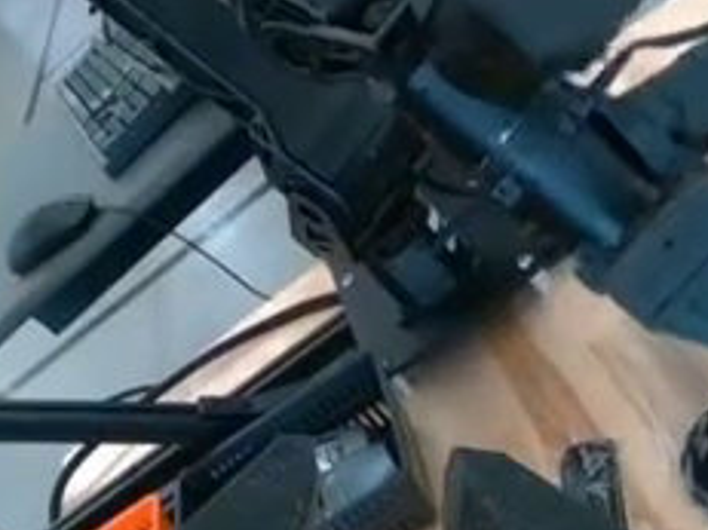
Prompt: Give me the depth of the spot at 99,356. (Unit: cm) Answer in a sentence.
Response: Seen from the camera, the spot at 99,356 lies at a depth of 278.6 cm.

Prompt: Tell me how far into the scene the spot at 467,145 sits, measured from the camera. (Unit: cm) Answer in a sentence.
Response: The spot at 467,145 has a depth from the camera of 42.0 cm.

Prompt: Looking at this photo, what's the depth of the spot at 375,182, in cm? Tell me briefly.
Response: The spot at 375,182 is at a depth of 56.1 cm.

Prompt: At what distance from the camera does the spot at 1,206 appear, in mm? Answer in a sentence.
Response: The distance between the lens and the spot at 1,206 is 1184 mm.

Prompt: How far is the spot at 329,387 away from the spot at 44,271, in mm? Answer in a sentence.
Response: The Euclidean distance from the spot at 329,387 to the spot at 44,271 measures 483 mm.

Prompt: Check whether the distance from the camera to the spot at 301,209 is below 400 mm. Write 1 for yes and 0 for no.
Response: 0

